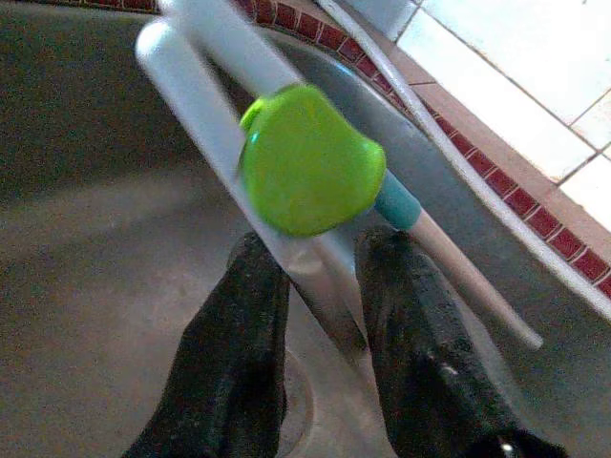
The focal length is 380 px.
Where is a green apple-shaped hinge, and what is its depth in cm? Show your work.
Location: (311, 158)
Edge pixels: (245, 113), (356, 214)
Span in pixels = √((356 − 245)² + (214 − 113)²) = 150 px
Physical span ≈ 2.7 cm
Distance = focal length × physical span ÷ span in pixels = 380 × 2.7 ÷ 150 = 6.8 cm
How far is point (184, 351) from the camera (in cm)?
6.1
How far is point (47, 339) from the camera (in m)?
0.235
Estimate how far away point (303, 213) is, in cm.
6.9
